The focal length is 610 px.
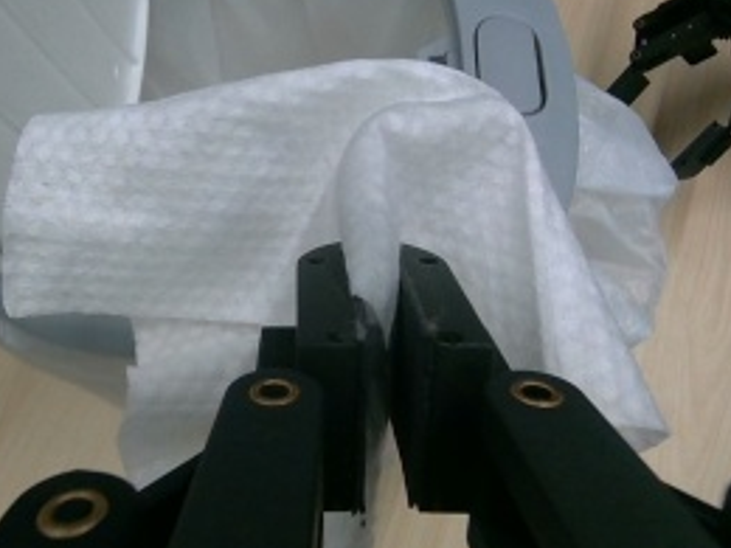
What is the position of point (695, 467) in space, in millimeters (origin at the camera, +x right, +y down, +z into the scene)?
(194, 114, 380)

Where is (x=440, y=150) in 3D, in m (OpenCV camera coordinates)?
(0.015, -0.025, 0.124)

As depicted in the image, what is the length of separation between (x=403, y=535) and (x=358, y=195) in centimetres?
31.1

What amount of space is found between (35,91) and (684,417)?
392mm

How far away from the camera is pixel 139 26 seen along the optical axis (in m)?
0.247

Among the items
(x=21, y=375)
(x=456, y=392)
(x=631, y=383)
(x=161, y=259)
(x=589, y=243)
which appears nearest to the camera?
(x=456, y=392)

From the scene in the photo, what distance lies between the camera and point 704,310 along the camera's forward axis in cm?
41.9

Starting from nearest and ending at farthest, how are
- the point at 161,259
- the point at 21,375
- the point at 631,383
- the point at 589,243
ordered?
the point at 631,383 < the point at 161,259 < the point at 589,243 < the point at 21,375

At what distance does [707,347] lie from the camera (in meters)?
0.409

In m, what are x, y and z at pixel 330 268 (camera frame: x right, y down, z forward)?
(-0.006, -0.001, 0.098)

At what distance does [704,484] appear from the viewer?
0.376 meters

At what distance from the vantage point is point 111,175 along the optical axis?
120 millimetres

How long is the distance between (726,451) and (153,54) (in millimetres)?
391

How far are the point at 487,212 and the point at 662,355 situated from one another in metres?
0.333

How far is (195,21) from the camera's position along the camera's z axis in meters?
0.272

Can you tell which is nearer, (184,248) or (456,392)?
(456,392)

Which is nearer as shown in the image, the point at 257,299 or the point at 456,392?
the point at 456,392

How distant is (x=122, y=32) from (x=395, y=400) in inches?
8.28

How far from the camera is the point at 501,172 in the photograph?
4.92 inches

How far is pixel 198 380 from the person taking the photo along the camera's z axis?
0.127m

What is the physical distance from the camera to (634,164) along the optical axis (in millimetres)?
195

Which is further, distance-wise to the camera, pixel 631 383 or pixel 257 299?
pixel 257 299

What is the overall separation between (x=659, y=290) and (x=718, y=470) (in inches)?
9.36
